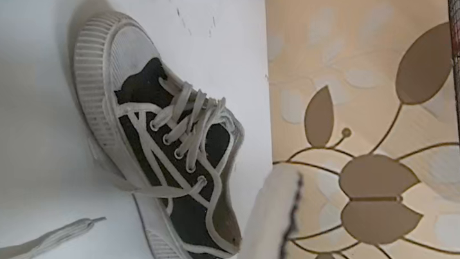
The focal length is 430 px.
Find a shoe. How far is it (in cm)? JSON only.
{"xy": [167, 134], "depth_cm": 35.1}
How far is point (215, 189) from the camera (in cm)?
34.9
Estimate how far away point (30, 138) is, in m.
0.299
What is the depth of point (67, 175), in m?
0.328
